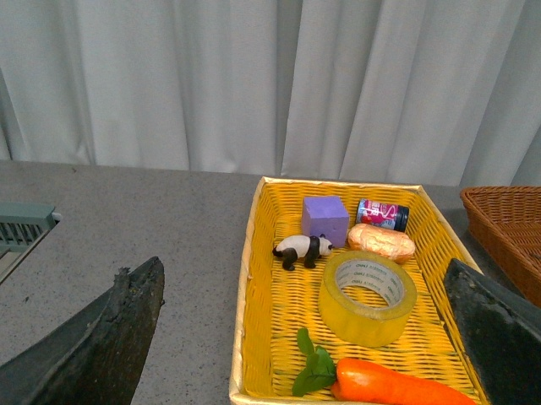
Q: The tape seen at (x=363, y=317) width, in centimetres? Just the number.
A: 10.4
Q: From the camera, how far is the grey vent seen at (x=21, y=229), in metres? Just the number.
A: 0.579
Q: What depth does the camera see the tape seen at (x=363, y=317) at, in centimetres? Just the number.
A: 36.2
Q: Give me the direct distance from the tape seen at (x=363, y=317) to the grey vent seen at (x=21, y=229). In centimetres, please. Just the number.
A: 58.0
